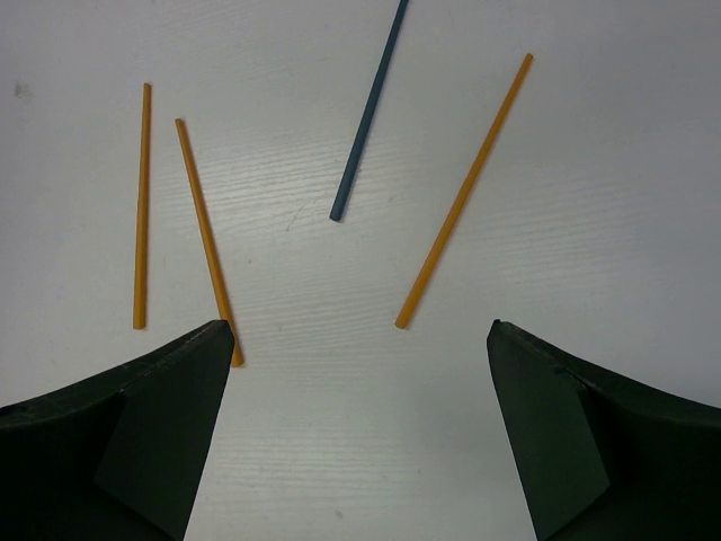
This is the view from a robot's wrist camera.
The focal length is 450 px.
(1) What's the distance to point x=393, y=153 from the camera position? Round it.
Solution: It's roughly 11 inches from the lens.
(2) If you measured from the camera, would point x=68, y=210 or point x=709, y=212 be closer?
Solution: It looks like point x=709, y=212 is nearer.
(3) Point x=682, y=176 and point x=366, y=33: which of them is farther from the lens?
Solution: Point x=366, y=33 is further away.
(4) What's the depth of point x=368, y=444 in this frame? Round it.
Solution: It's roughly 11 inches from the lens.
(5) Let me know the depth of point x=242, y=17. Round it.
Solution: It's roughly 13 inches from the lens.
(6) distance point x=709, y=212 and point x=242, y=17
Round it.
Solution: Close to 13 inches.
